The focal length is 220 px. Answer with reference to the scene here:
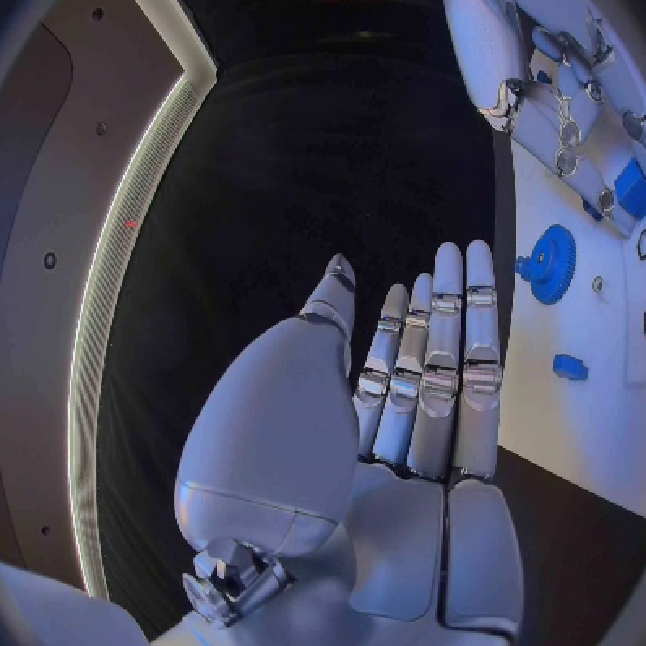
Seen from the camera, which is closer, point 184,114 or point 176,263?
point 176,263

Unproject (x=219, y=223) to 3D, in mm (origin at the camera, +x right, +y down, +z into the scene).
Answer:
(-451, -352, 872)

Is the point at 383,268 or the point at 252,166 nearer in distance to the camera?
the point at 383,268

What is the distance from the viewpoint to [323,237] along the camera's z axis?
72.9cm

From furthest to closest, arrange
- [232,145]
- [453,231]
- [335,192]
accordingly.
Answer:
[232,145]
[335,192]
[453,231]

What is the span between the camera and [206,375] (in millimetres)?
744

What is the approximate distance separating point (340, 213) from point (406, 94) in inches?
25.09

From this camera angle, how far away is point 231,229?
84.6 centimetres

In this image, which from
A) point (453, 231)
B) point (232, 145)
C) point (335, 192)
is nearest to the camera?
point (453, 231)

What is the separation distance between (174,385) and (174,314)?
24.8 cm

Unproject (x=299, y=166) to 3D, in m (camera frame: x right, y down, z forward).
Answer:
(-0.098, -0.518, 0.825)

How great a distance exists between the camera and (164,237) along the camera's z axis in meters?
0.97

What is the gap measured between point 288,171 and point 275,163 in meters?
0.09

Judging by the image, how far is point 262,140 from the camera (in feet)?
3.05

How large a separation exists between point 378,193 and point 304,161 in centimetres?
34.4

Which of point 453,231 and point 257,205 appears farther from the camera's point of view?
point 257,205

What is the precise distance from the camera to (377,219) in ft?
2.26

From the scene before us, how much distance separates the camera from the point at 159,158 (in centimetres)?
107.6

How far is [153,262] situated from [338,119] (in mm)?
1079

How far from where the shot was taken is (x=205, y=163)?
1.02 metres

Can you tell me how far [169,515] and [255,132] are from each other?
150.2 centimetres

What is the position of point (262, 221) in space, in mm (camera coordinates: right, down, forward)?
(-238, -318, 812)

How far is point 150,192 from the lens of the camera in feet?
3.51
